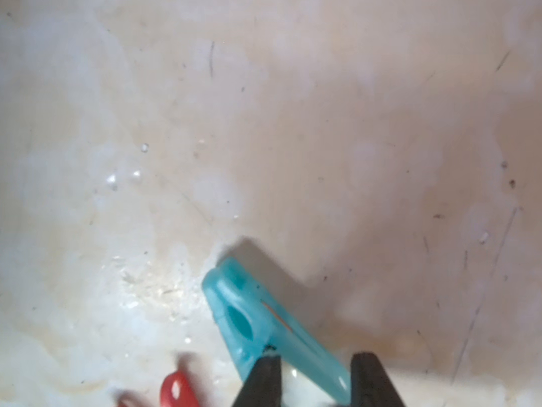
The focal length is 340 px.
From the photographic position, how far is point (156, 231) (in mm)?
113

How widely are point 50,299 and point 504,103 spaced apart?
15.5 cm

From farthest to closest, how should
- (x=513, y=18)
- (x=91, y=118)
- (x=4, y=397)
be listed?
(x=4, y=397), (x=91, y=118), (x=513, y=18)

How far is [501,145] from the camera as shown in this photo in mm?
91

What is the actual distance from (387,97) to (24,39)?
0.109 meters

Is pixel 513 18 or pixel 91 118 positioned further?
pixel 91 118

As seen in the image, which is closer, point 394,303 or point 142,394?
point 394,303

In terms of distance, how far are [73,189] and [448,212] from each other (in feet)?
0.386

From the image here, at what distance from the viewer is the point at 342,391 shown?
0.110 m

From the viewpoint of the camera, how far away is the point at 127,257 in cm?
11.7

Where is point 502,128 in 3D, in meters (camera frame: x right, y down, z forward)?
(0.067, -0.020, 0.090)

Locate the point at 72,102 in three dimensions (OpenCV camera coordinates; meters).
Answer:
(-0.060, -0.029, 0.109)

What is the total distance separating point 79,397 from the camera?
13.0 centimetres

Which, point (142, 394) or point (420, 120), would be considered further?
point (142, 394)

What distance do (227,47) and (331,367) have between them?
0.097m

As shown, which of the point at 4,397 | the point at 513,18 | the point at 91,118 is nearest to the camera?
the point at 513,18

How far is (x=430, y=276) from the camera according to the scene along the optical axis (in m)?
0.102

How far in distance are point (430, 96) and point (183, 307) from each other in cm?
9.9

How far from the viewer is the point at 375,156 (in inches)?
3.85

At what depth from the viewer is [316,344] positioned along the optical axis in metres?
0.110

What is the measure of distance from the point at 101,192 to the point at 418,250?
0.101m

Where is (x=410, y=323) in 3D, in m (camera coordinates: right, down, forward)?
(0.046, 0.036, 0.106)

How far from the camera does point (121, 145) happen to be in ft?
0.360
